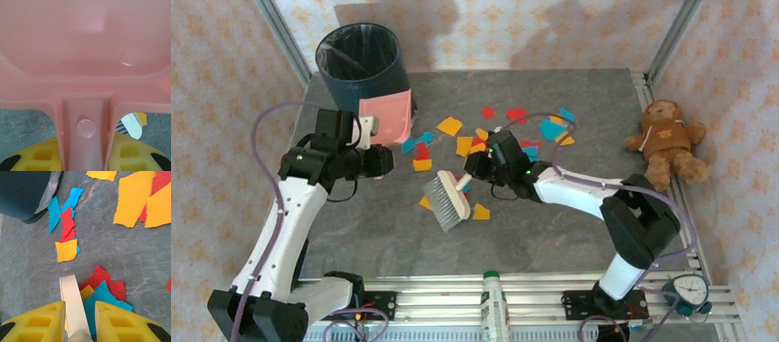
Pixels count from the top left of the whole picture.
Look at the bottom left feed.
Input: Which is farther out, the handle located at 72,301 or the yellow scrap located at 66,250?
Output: the yellow scrap
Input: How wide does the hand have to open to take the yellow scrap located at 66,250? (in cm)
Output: 3.7 centimeters
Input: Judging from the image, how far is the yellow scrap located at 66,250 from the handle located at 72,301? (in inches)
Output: 4.6 inches
